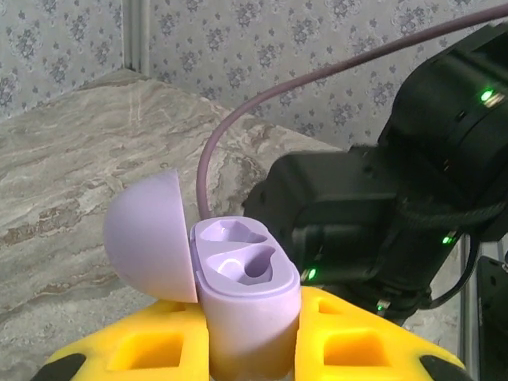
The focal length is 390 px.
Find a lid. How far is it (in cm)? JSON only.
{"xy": [148, 238], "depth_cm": 7.0}
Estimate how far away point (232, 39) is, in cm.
78.2
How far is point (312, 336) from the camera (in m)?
0.07
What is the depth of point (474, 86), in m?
0.19
